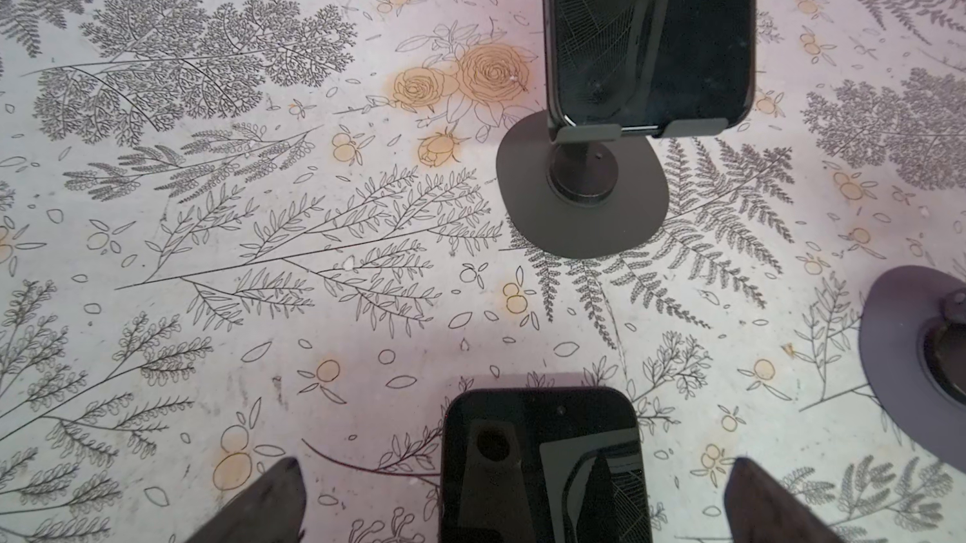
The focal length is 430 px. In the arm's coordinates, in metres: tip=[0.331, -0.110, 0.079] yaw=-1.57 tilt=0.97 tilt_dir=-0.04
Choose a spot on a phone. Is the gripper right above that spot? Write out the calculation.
Phone: pixel (546, 527)
Going straight down, the gripper lands at: (510, 475)
Offset right in the picture ≈ 0.012 m
Offset up in the picture ≈ -0.014 m
Picture right, in the arm's axes = (cos(yaw), sin(yaw)) = (cos(-1.57), sin(-1.57)) = (0.001, -1.000)
Picture up, in the arm's axes = (-sin(yaw), cos(yaw)) = (1.000, 0.001)
Move = offset right × picture right + offset up × picture up = 0.012 × (0.001, -1.000) + (-0.014) × (1.000, 0.001) = (-0.014, -0.012) m
Goal = tip + move = (0.331, -0.110) + (-0.014, -0.012) = (0.317, -0.122) m
Length of the move = √((-0.014)² + (-0.012)²) = 0.018 m
Lined up (within 0.02 m)? 0.018 < 0.02, so yes
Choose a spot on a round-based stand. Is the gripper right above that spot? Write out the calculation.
Round-based stand: pixel (607, 209)
Going straight down, the gripper lands at: (510, 475)
Offset right in the picture ≈ 0.043 m
Offset up in the picture ≈ 0.101 m
Picture right, in the arm's axes = (cos(yaw), sin(yaw)) = (cos(-1.57), sin(-1.57)) = (0.001, -1.000)
Picture up, in the arm's axes = (-sin(yaw), cos(yaw)) = (1.000, 0.001)
Move = offset right × picture right + offset up × picture up = 0.043 × (0.001, -1.000) + 0.101 × (1.000, 0.001) = (0.101, -0.043) m
Goal = tip + move = (0.331, -0.110) + (0.101, -0.043) = (0.432, -0.153) m
Length of the move = √(0.101² + (-0.043)²) = 0.110 m
Lined up (within 0.02 m)? 0.110 ≥ 0.02, so no
